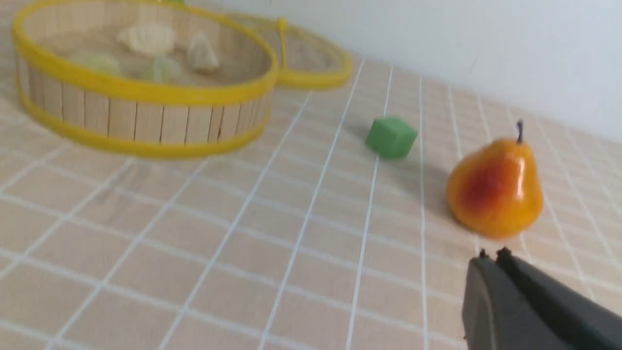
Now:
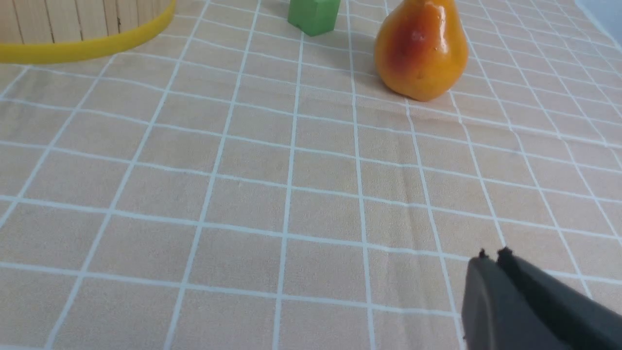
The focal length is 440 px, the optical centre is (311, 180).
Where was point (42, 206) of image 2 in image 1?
[124, 295]
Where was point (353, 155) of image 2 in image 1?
[419, 282]
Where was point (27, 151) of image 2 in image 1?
[120, 238]
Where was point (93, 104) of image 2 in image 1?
[183, 201]
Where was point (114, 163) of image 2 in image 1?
[194, 260]
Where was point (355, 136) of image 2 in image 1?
[423, 266]
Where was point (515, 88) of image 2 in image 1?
[589, 237]
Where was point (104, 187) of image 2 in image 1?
[181, 284]
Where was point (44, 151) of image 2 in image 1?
[135, 241]
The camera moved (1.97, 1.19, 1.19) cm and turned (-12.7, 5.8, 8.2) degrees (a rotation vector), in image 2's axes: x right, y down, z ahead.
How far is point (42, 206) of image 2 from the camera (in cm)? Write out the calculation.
In image 1: (124, 295)
Lens distortion: small
With the camera's turn undone = (124, 295) rotated by (12.7, -5.8, -8.2) degrees = (90, 227)
Shift in x = 90 - 42 = 48 px
Pixels from centre = 90 - 311 = -221 px
Depth = (focal length · move right - pixels from centre · move ahead) / shift = (440 · 1.97 - (-221) · 1.19) / 48 = (866.8 - (-262.99)) / 48 = 1129.79 / 48 = 23.5 cm
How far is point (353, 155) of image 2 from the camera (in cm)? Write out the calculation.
In image 1: (419, 282)
Lens distortion: small
With the camera's turn undone = (419, 282) rotated by (12.7, -5.8, -8.2) degrees = (377, 169)
Shift in x = 377 - 353 = 24 px
Pixels from centre = 377 - 311 = 66 px
Depth = (focal length · move right - pixels from centre · move ahead) / shift = (440 · 1.97 - 66 · 1.19) / 24 = (866.8 - 78.54) / 24 = 788.26 / 24 = 32.8 cm
